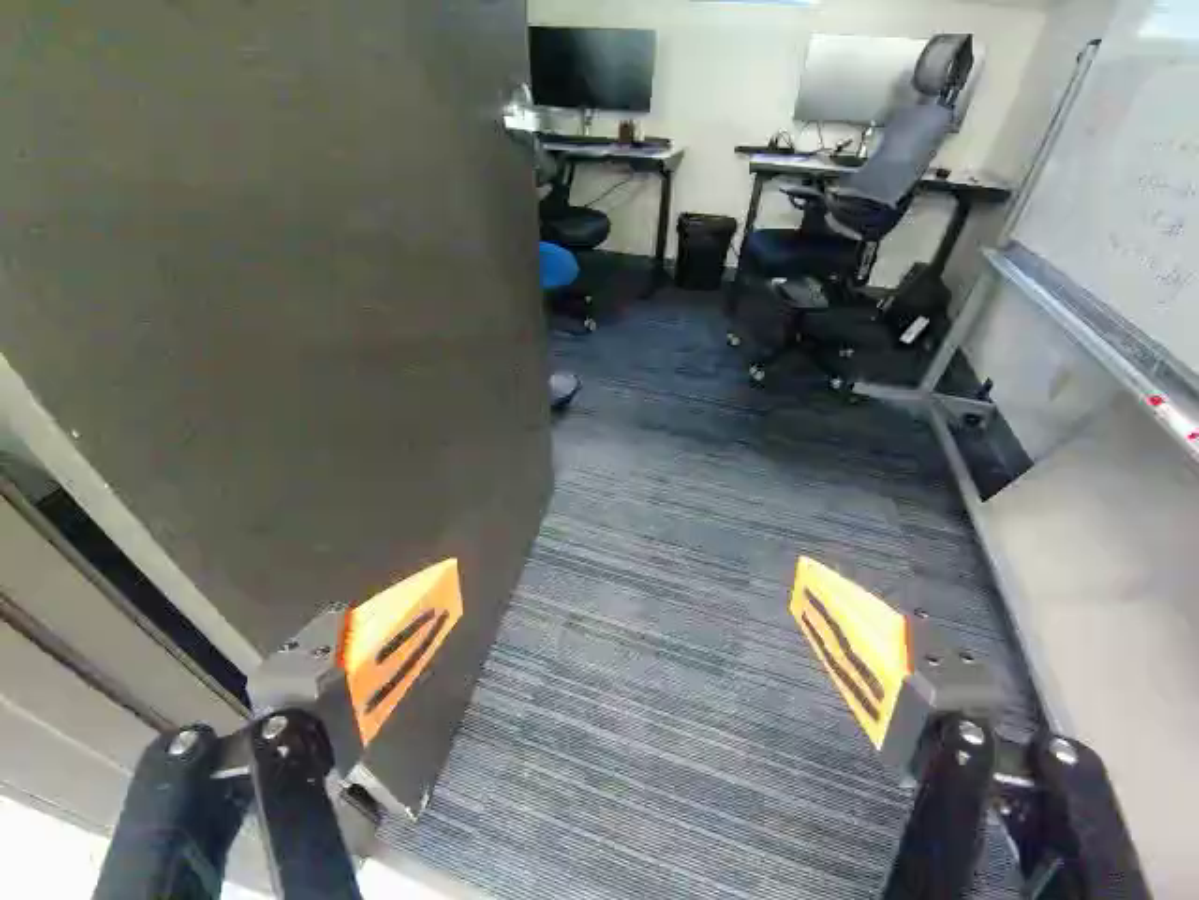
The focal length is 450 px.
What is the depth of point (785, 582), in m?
1.24
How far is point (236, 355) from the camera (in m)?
0.35
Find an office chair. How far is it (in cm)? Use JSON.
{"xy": [883, 169], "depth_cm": 173.3}
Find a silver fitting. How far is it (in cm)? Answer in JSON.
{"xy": [523, 115], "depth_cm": 72.6}
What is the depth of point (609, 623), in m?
1.12
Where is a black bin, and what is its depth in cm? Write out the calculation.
Location: (705, 248)
Edges: (678, 249), (726, 254)
Size in pixels = √((726 − 678)² + (254 − 249)²) = 48 px
Physical size ≈ 31.4 cm
Distance from the camera = focal length × physical size / size in pixels = 450 × 31.4 / 48 = 294.4 cm
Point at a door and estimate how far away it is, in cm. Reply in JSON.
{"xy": [283, 284], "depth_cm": 37.7}
